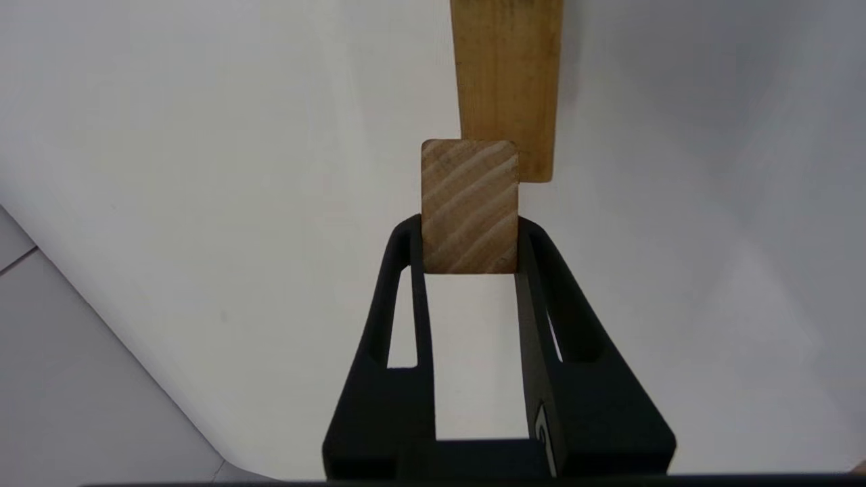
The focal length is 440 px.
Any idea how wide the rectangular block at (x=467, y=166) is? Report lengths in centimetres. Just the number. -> 2.4
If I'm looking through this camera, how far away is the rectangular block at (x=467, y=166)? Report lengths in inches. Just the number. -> 4.4
